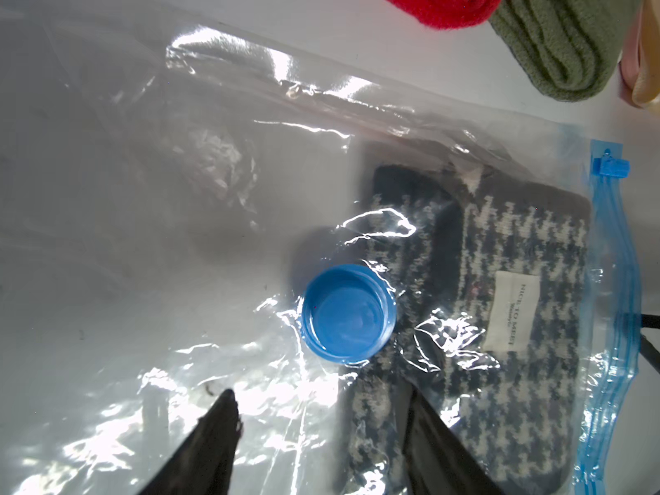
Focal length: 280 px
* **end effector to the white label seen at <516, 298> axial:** 8.0 centimetres.
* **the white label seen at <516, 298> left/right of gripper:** Right.
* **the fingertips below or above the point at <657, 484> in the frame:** Above.
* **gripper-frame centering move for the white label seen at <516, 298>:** 12.6 centimetres to the right, 2.1 centimetres down.
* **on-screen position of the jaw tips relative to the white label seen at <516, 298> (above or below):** Below.
